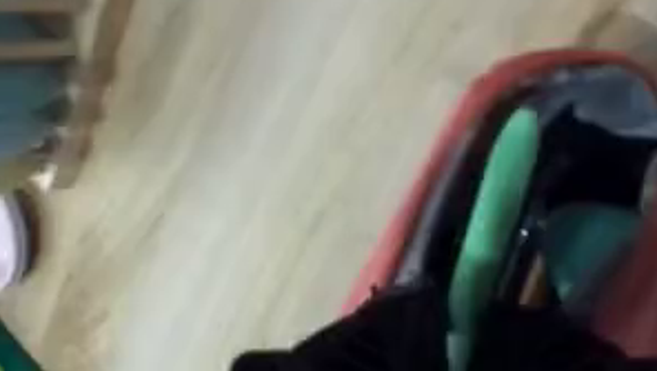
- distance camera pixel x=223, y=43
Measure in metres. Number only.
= 0.382
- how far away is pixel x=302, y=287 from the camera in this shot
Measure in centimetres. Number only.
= 37.9
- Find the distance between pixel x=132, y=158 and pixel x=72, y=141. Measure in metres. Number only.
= 0.037
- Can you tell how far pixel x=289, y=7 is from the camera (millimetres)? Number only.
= 353
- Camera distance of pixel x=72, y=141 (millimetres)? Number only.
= 452
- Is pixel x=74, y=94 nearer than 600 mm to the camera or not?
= yes
